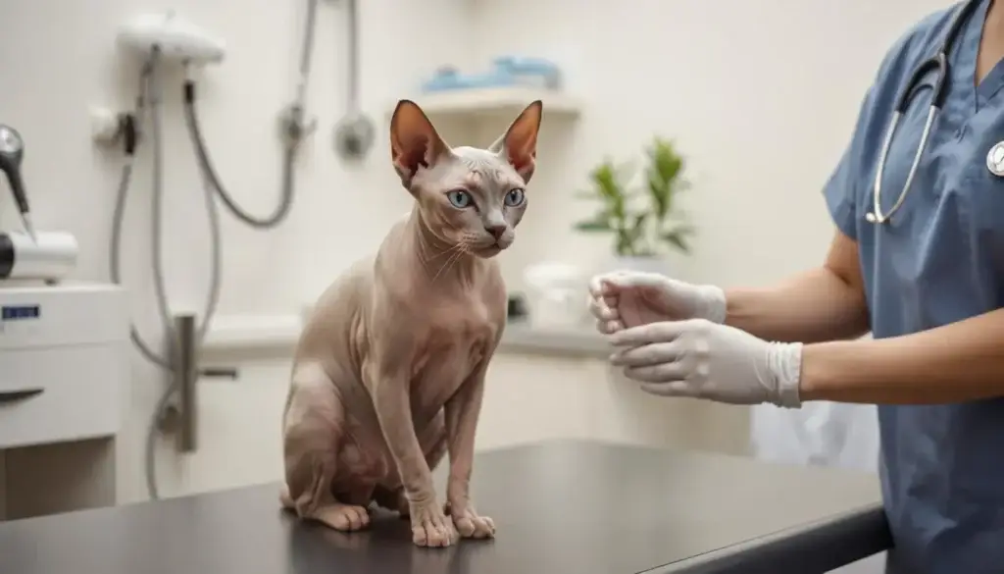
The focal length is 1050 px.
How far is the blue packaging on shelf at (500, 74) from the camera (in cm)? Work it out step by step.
Opposite edges: (424, 82), (561, 78)
Actual size ≈ 33.1 cm
Size in pixels = sqrt((561 - 424)^2 + (82 - 78)^2) = 137 px
Distance = focal length * actual size / size in pixels = 1050 * 33.1 / 137 = 253.7 cm
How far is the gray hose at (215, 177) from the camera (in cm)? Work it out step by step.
Opposite edges: (186, 103), (280, 222)
Actual size ≈ 32.8 cm
Size in pixels = sqrt((280 - 186)^2 + (222 - 103)^2) = 152 px
Distance = focal length * actual size / size in pixels = 1050 * 32.8 / 152 = 226.6 cm
